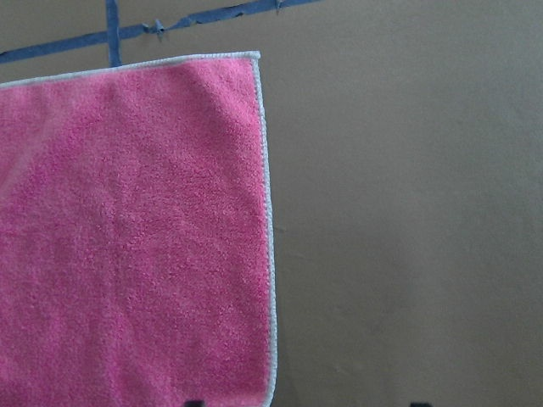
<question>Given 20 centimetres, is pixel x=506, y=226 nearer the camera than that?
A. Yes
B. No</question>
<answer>B</answer>
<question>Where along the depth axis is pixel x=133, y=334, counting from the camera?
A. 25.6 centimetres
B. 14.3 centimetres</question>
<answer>A</answer>
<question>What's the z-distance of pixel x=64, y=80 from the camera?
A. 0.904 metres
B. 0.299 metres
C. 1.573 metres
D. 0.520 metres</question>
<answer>B</answer>
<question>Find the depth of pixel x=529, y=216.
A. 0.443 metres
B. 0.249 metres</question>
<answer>B</answer>
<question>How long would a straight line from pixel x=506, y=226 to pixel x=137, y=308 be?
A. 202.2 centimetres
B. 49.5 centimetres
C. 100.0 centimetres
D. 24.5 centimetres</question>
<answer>D</answer>
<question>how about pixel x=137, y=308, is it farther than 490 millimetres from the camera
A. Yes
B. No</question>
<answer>B</answer>
